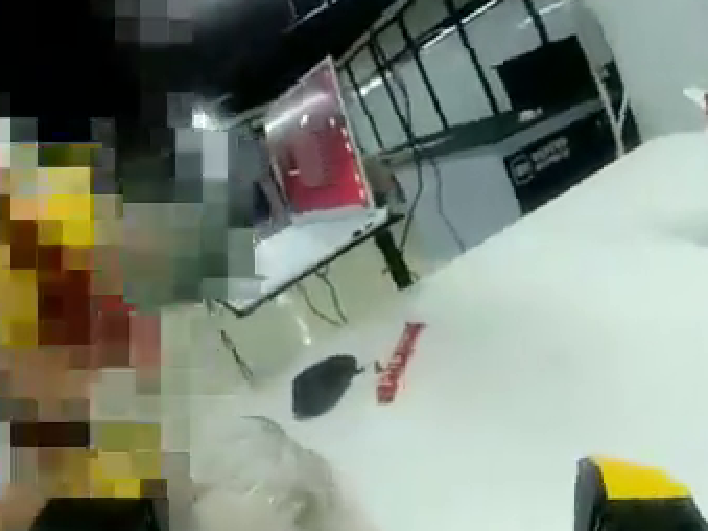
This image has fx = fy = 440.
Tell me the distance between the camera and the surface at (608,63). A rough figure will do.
2.0 m
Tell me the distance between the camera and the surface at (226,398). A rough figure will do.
0.6 m
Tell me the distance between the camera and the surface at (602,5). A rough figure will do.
2.0 m
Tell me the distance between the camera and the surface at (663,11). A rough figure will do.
1.7 m
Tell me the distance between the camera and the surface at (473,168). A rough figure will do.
2.3 m
